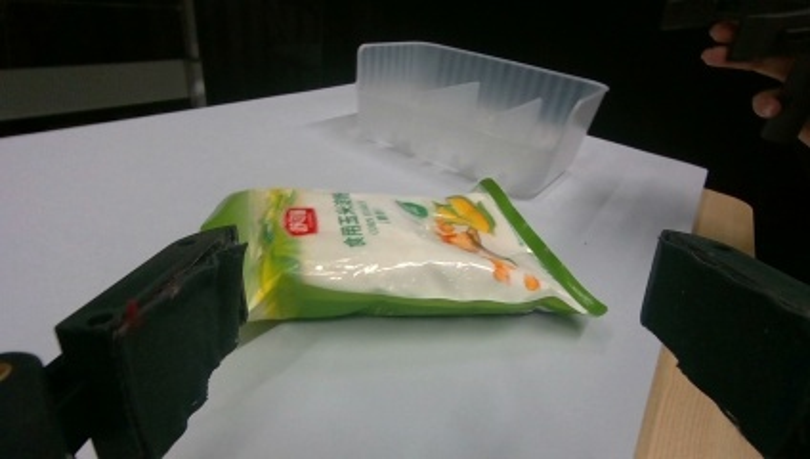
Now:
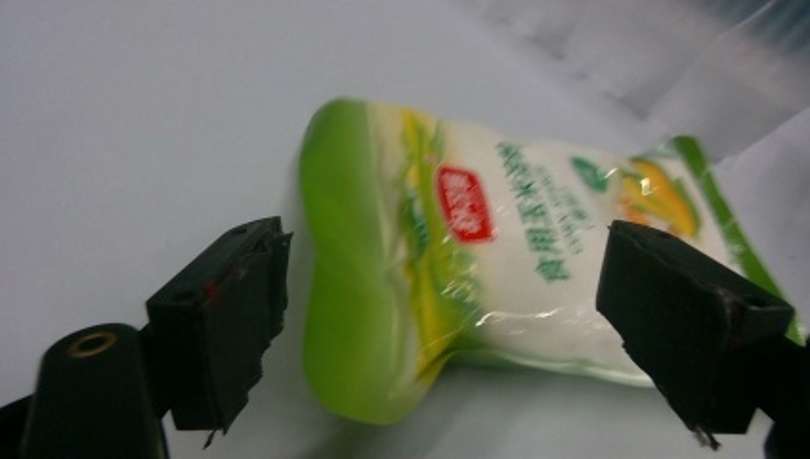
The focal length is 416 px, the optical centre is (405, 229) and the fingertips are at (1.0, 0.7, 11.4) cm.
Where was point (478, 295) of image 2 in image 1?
[297, 255]
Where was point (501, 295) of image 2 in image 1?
[314, 254]
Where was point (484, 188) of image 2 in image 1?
[316, 213]
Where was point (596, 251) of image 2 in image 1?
[389, 232]
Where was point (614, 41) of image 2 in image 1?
[437, 136]
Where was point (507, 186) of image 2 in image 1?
[333, 210]
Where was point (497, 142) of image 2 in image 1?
[331, 193]
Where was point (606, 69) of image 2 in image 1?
[440, 156]
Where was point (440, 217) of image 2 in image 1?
[282, 227]
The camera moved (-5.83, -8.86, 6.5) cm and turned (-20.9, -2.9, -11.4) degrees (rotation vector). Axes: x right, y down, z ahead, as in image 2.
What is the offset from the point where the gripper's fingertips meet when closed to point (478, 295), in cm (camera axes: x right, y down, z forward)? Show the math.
Match in image 1: (297, 255)
Lens distortion: small
With the camera's turn undone = (297, 255) rotated by (20.9, 2.9, 11.4) degrees = (327, 80)
Parallax in y = 80 - 295 = -215 px
Pixels from centre = 80 - 229 = -149 px
Depth = (focal length · move down - pixels from centre · move ahead) / parallax = (416 · (-8.86) - (-149) · 6.5) / (-215) = (-3685.76 - (-968.5)) / (-215) = -2717.26 / (-215) = 12.6 cm
Right of the camera = (x - centre x) · depth / focal length = (478 - 405) · 12.6 / 416 = 2.2 cm
Down from the camera = (y - centre y) · depth / focal length = (295 - 229) · 12.6 / 416 = 2.0 cm
From the fingertips = (right, down, depth) - fingertips = (2.2, 2.0, 12.6) - (1.0, 0.7, 11.4) = (1.2, 1.3, 1.2) cm
If I closed now, would that point be between the fingertips? maybe
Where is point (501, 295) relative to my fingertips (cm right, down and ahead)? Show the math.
Match in image 1: (314, 254)
Lens distortion: small
With the camera's turn undone = (314, 254) rotated by (20.9, 2.9, 11.4) degrees = (344, 82)
Parallax in y = 82 - 295 = -213 px
Pixels from centre = 82 - 229 = -147 px
Depth = (focal length · move down - pixels from centre · move ahead) / parallax = (416 · (-8.86) - (-147) · 6.5) / (-213) = (-3685.76 - (-955.5)) / (-213) = -2730.26 / (-213) = 12.8 cm
Right of the camera = (x - centre x) · depth / focal length = (501 - 405) · 12.8 / 416 = 3.0 cm
Down from the camera = (y - centre y) · depth / focal length = (295 - 229) · 12.8 / 416 = 2.0 cm
From the fingertips = (right, down, depth) - fingertips = (3.0, 2.0, 12.8) - (1.0, 0.7, 11.4) = (2.0, 1.3, 1.4) cm
If I closed now, would that point be between the fingertips? maybe
